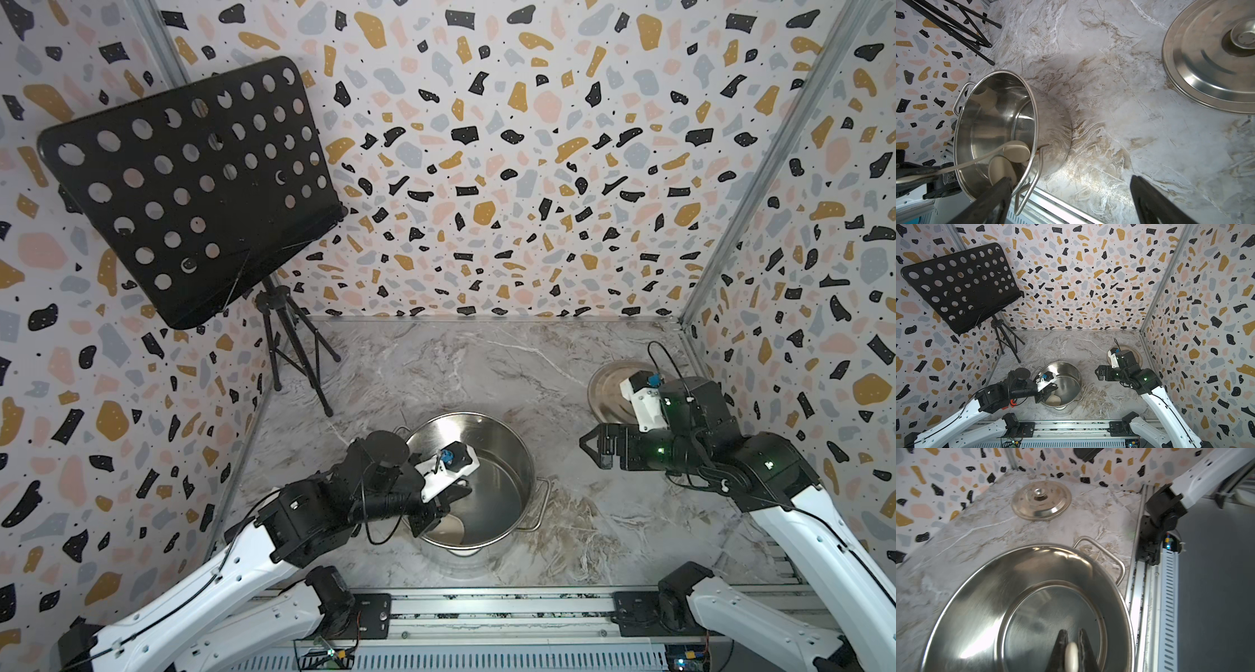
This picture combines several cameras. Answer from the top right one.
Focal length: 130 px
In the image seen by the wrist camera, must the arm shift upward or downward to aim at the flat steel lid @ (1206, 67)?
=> up
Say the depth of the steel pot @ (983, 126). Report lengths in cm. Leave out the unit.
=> 38.2
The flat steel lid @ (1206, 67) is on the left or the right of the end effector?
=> right
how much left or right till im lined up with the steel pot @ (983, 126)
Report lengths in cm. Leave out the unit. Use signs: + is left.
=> +27.5
